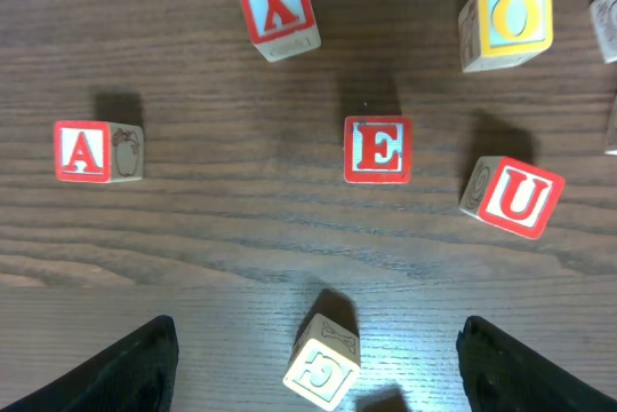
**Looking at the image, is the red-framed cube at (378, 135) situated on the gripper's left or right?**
Right for the red-framed cube at (378, 135).

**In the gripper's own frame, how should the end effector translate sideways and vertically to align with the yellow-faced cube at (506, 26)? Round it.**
It's 8 cm right and 7 cm up.

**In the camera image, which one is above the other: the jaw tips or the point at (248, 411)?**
The jaw tips appear above the point at (248, 411) in the camera image.

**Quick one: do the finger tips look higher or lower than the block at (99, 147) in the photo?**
In the photo, the finger tips appear lower than the block at (99, 147).

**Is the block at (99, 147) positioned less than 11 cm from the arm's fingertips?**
no

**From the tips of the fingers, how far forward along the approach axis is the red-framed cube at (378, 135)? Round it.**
That'd be 9 cm.

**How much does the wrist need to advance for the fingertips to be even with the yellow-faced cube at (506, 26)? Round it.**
I'd say 10 cm.

